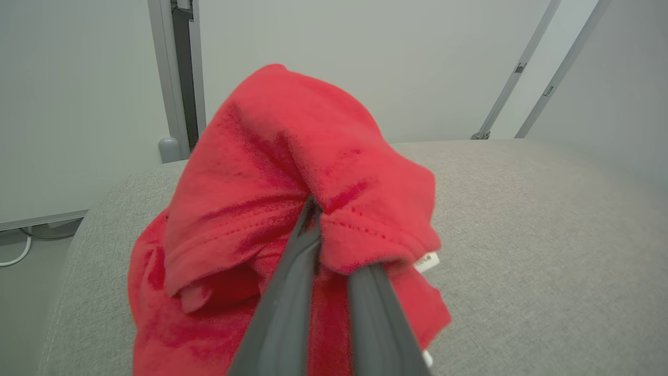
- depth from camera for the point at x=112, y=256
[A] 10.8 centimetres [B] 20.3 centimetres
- [B]
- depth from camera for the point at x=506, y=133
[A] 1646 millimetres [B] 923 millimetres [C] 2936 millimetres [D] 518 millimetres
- [B]
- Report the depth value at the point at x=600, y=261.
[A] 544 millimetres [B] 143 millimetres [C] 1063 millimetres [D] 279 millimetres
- [D]
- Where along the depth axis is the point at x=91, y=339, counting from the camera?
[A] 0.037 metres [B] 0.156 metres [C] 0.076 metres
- [B]
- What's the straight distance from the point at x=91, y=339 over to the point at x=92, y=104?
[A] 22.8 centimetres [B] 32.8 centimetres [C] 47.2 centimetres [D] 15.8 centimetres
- [C]
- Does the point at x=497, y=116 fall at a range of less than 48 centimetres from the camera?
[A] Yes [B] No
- [B]
